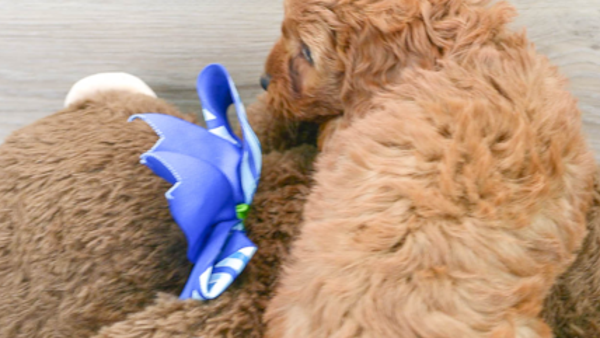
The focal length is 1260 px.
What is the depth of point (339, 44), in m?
0.653
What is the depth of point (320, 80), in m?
0.666
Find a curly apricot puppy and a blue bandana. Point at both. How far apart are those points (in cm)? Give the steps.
Curly apricot puppy: at (422, 253), depth ≈ 59.9 cm
Blue bandana: at (209, 183), depth ≈ 65.6 cm
Difference across the image ≈ 11.5 cm
Depth difference = 65.6 − 59.9 = 5.7 cm
Straight-line distance = √(difference across the image² + depth difference²) = √(11.5² + 5.7²) = 12.8 cm
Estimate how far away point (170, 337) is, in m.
0.651
